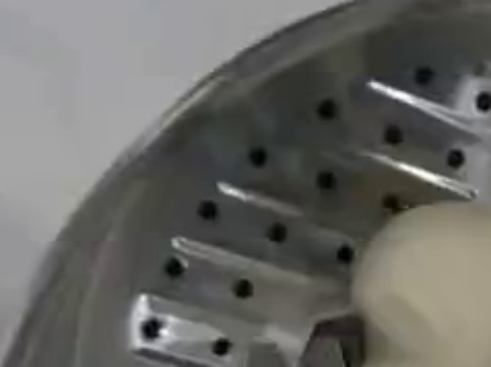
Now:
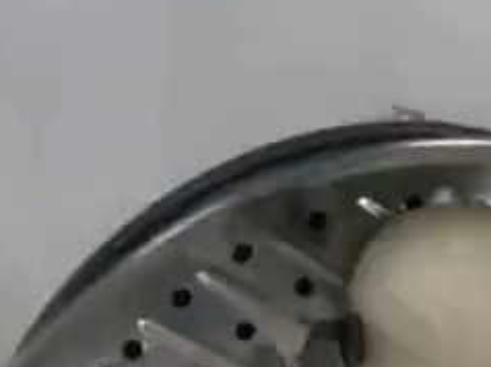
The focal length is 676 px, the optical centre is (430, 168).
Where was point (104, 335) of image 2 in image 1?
[142, 256]
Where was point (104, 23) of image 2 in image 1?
out of view
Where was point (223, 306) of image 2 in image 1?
[250, 213]
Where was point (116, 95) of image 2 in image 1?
[124, 33]
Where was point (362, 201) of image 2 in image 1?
[371, 83]
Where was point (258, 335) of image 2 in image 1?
[290, 237]
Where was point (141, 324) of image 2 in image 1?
[175, 242]
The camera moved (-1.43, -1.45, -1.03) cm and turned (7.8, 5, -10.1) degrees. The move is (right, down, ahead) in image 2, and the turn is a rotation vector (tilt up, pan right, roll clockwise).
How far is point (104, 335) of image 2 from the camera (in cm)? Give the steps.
In image 1: (142, 256)
Lens distortion: small
With the camera's turn undone = (142, 256) rotated by (-7.8, -5, 10.1) degrees = (42, 296)
Parallax in x = 42 - 104 = -62 px
Pixels from centre = 42 - 430 = -388 px
Depth = (focal length * move right - pixels from centre * move ahead) / parallax = (676 * (-1.43) - (-388) * (-1.03)) / (-62) = (-966.68 - 399.64) / (-62) = -1366.32 / (-62) = 22.0 cm
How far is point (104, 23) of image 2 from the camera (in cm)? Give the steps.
In image 1: out of view, so can't triangulate
Estimated depth ≈ 35.2 cm
